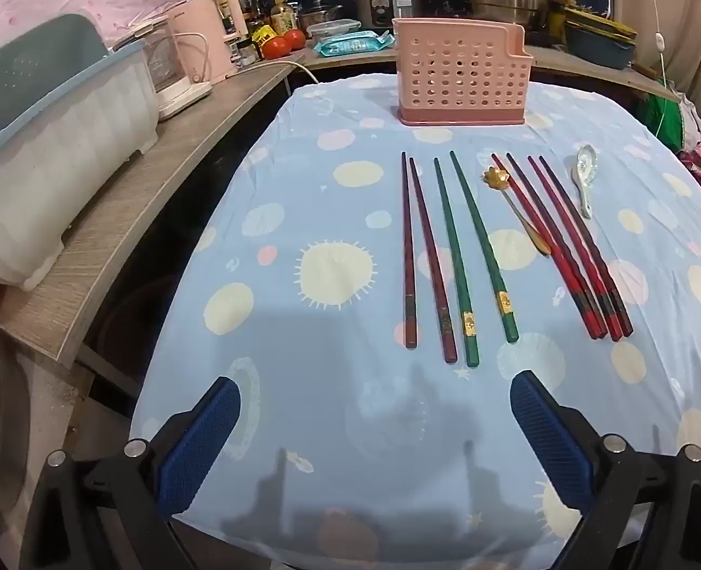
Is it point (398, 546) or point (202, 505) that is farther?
point (202, 505)

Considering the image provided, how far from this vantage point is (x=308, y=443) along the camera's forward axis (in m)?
0.186

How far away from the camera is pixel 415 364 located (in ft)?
0.683

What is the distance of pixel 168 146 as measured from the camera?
0.416m

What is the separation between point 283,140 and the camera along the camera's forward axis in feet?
1.390

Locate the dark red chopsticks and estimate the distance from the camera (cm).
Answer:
(431,254), 26.0 cm

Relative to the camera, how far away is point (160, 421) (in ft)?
0.689

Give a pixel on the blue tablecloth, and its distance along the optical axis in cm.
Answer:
(317, 403), 20.1 cm

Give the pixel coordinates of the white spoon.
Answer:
(584, 177)

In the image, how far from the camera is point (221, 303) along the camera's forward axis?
0.265 m

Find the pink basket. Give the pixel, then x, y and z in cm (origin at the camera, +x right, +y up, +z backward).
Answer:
(460, 72), at (13.7, 27.3, -34.5)

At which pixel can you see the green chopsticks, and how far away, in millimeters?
[487,252], 252 millimeters

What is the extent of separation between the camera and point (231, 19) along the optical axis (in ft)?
1.873

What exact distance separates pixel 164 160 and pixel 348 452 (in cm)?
42.3

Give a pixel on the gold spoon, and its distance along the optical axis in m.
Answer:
(514, 206), 0.283 m

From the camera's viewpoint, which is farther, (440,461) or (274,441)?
(274,441)

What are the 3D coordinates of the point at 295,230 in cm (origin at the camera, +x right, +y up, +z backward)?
(-5.2, 5.1, -30.4)

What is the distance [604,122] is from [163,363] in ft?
2.270

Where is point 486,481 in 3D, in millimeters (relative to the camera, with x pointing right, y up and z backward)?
(76, -113, -153)

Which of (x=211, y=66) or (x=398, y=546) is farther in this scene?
(x=211, y=66)

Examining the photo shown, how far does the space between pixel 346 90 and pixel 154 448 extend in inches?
23.71

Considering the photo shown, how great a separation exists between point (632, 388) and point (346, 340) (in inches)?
8.37

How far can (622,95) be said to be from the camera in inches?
23.68
